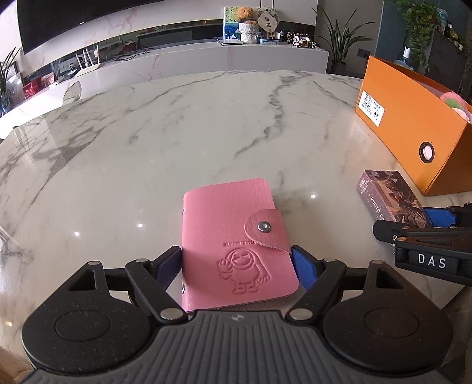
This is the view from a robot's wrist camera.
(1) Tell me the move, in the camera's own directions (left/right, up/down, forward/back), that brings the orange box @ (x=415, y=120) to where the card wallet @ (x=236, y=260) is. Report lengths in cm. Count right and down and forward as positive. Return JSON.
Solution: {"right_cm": -23.0, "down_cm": 13.7, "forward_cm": -7.2}
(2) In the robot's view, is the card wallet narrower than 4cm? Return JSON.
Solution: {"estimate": false}
